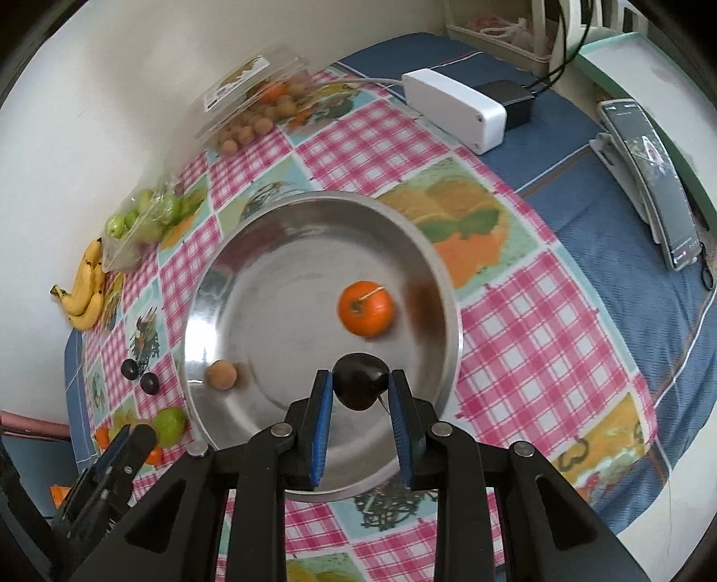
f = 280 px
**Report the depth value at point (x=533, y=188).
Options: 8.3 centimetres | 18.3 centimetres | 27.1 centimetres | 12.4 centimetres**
18.3 centimetres

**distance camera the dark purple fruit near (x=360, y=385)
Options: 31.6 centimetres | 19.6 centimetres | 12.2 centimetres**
12.2 centimetres

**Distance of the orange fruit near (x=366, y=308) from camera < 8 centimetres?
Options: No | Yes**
No

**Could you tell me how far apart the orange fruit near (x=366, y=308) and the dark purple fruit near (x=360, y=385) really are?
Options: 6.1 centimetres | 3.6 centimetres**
6.1 centimetres

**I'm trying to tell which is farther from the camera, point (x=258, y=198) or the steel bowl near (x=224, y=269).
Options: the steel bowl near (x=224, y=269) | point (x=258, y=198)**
point (x=258, y=198)

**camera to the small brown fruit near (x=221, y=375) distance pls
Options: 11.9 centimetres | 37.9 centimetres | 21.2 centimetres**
21.2 centimetres

